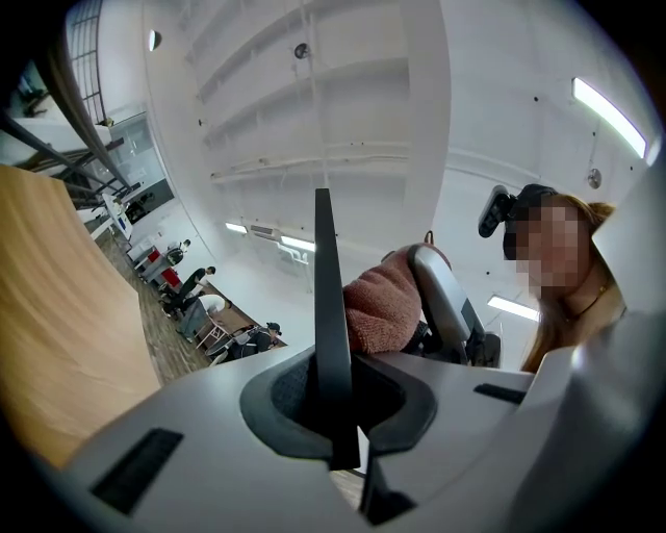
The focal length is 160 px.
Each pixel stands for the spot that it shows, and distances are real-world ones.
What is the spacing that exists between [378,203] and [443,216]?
40.10 inches

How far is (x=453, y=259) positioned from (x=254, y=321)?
4.510m

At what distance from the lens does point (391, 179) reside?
203.9 cm

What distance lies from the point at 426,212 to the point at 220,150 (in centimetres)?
535.2

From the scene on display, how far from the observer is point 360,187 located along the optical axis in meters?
2.362

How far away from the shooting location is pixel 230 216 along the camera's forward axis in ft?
16.180

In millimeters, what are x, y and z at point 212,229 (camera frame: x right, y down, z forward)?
(-4180, -1222, 4741)

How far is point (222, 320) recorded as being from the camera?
371.0 centimetres

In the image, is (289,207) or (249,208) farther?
(249,208)

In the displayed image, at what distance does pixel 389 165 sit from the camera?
6.325ft

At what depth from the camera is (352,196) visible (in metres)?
2.528

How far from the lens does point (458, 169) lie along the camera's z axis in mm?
1508

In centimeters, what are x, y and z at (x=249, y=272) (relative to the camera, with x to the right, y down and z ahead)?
(-267.5, 26.6, 480.1)

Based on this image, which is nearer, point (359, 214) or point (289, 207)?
point (359, 214)

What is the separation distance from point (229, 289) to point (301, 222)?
316.4cm

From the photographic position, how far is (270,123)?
7.556 ft

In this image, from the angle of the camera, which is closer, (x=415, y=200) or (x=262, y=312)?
(x=415, y=200)
